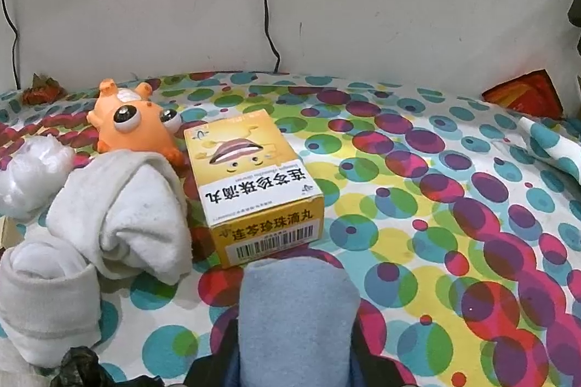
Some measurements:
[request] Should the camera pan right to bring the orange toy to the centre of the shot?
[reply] no
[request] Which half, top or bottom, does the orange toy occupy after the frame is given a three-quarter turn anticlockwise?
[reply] top
